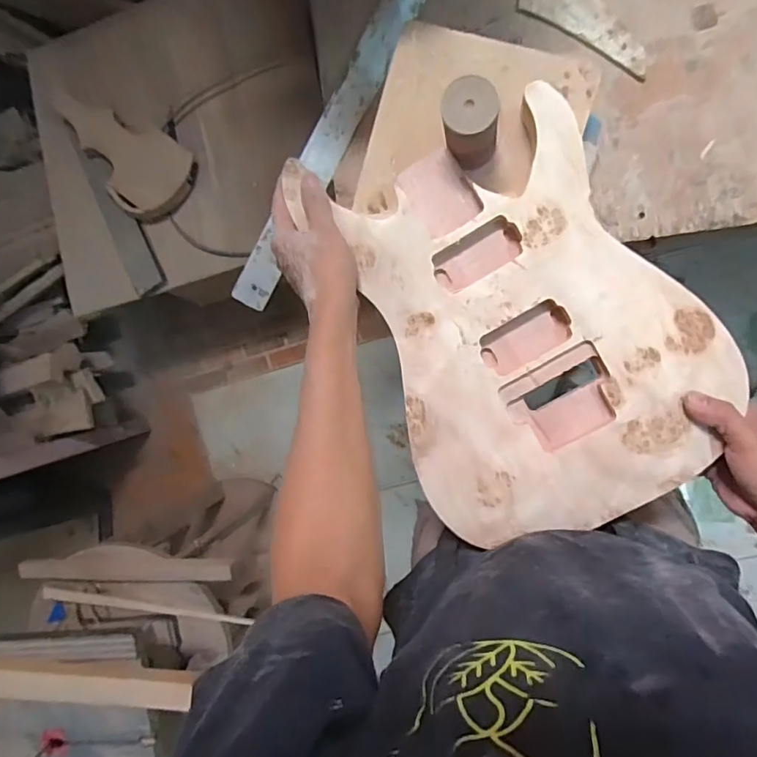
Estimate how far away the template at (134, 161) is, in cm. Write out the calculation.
Edge pixels: (53, 101), (186, 199)
True size ~ 35.2 cm
Size in pixels = sqrt((186 - 53)**2 + (199 - 101)**2) = 165 px
Focal length ~ 520 px
Depth = focal length * true size / size in pixels = 520 * 35.2 / 165 = 110.9 cm
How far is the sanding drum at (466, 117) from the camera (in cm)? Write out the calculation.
Edge pixels: (469, 74), (469, 170)
True size ~ 8.6 cm
Size in pixels = 170 - 74 = 96 px
Depth = focal length * true size / size in pixels = 520 * 8.6 / 96 = 46.6 cm
